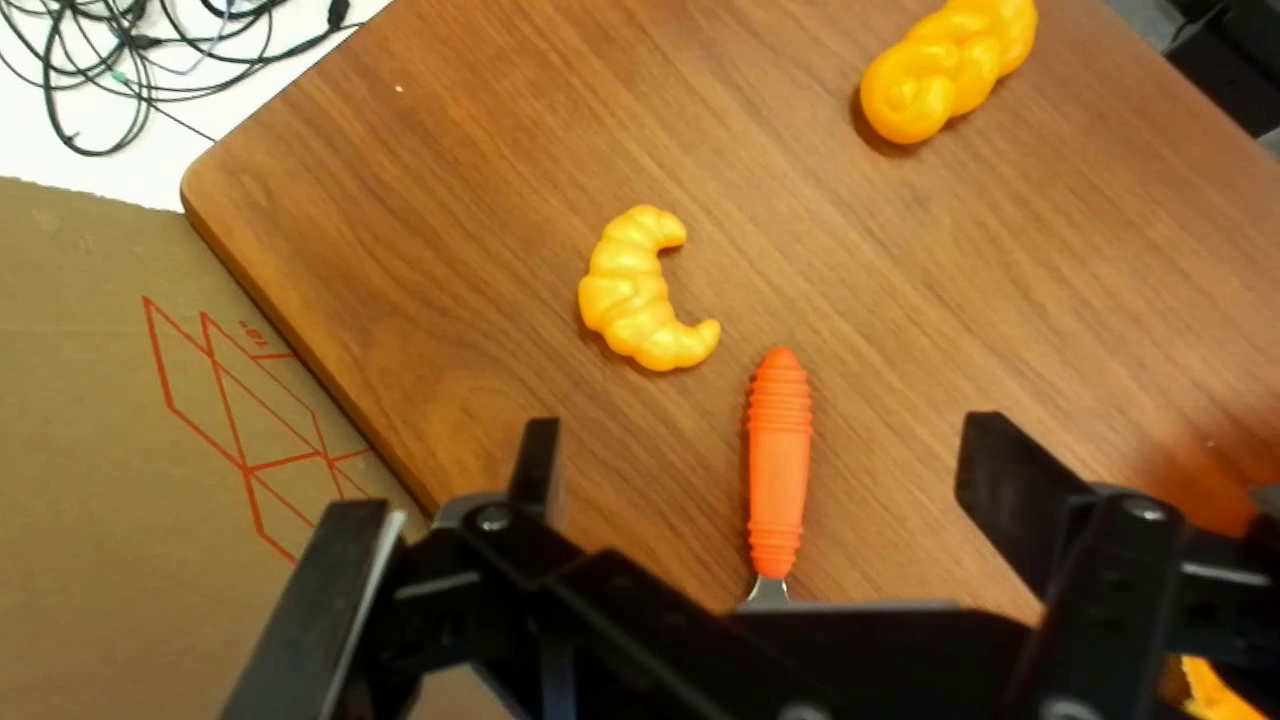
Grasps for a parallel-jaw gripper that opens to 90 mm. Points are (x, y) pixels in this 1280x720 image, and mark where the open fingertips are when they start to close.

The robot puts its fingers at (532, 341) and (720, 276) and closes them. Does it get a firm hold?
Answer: Yes

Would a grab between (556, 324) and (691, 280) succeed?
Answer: Yes

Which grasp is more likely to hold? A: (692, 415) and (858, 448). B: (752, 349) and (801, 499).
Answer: A

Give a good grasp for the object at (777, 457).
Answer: [[719, 460], [834, 463]]

